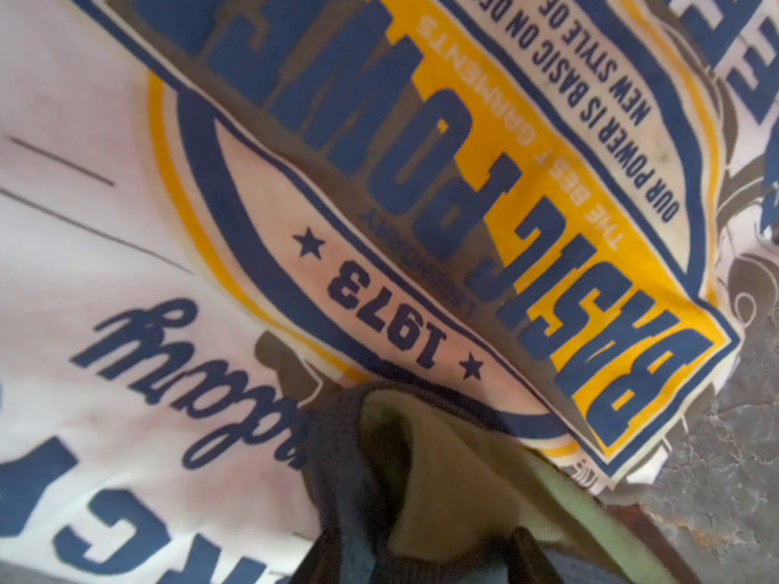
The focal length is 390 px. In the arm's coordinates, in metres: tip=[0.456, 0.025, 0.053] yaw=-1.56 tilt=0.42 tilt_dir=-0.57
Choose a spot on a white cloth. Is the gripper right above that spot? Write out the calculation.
White cloth: pixel (55, 287)
Going straight down, the gripper lands at: (404, 506)
Offset right in the picture ≈ -0.074 m
Offset up in the picture ≈ 0.061 m
Picture right, in the arm's axes = (cos(yaw), sin(yaw)) = (cos(-1.56), sin(-1.56)) = (0.011, -1.000)
Picture up, in the arm's axes = (-sin(yaw), cos(yaw)) = (1.000, 0.011)
Move = offset right × picture right + offset up × picture up = -0.074 × (0.011, -1.000) + 0.061 × (1.000, 0.011) = (0.060, 0.075) m
Target = tip + move = (0.456, 0.025) + (0.060, 0.075) = (0.516, 0.100) m
Distance to move = √(0.060² + 0.075²) = 0.096 m
Lined up (within 0.02 m)? 0.096 ≥ 0.02, so no
